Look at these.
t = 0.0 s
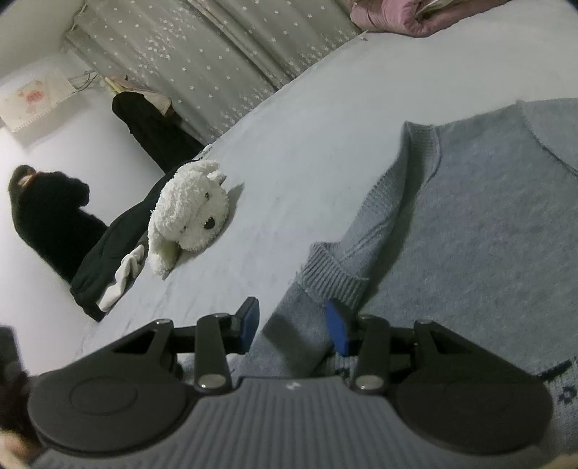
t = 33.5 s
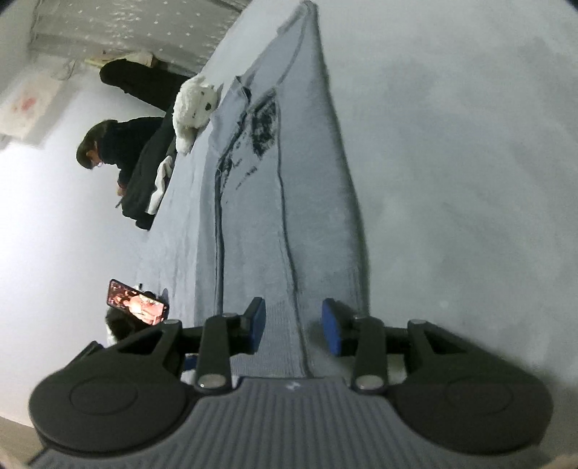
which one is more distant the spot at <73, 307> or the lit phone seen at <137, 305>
I'd go with the spot at <73, 307>.

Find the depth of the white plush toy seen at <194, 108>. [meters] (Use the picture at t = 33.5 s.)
Approximately 0.591 m.

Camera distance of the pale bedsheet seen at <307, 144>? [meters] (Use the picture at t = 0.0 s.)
Estimated at 0.388 m.

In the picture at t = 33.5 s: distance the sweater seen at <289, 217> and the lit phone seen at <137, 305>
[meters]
That's roughly 0.463 m.

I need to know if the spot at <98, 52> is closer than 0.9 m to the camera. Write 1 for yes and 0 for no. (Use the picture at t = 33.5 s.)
0

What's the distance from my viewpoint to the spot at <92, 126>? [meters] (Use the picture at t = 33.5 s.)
Estimated at 1.645 m.

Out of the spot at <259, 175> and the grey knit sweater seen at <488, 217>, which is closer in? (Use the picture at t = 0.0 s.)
Closer: the grey knit sweater seen at <488, 217>

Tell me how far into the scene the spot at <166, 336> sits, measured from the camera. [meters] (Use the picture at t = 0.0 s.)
0.078 m from the camera.

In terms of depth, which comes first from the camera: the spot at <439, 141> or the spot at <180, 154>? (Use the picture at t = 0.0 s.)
The spot at <439, 141>.

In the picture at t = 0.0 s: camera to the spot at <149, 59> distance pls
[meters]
Approximately 1.611 m.

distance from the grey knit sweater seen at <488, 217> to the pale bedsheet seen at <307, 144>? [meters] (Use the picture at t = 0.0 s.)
Somewhere around 0.307 m.

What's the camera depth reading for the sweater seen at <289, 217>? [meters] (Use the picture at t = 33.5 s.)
Estimated at 0.219 m.

